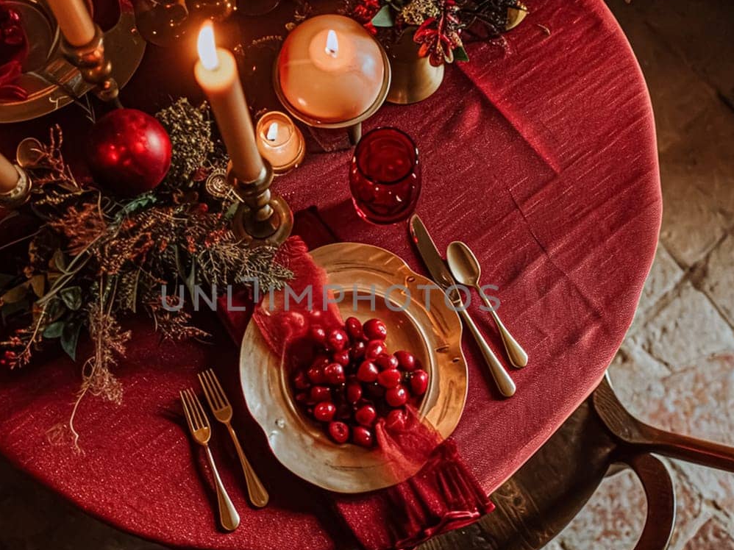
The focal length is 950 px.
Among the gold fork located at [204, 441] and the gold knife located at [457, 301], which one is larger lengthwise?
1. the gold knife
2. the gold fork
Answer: 1. the gold knife
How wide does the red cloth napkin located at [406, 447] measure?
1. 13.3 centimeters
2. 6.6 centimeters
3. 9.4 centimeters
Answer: 1. 13.3 centimeters
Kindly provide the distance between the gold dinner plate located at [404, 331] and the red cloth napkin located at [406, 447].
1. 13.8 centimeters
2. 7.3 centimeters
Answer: 1. 13.8 centimeters
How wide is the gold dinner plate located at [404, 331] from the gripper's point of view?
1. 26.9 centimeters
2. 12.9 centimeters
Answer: 1. 26.9 centimeters
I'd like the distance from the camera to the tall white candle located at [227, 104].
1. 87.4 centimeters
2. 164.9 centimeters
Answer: 1. 87.4 centimeters
